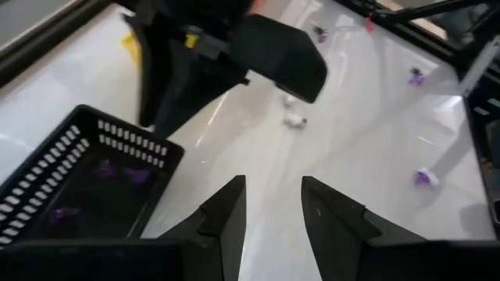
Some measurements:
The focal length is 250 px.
To aim the TCP right at the black basket located at column 82, row 191, is that up or down in the image?
down
How much more forward travel do the fingers need to be level with the black basket located at column 82, row 191 in mm?
124
L/R offset to the black basket located at column 82, row 191 from the tips in mm?
182 left
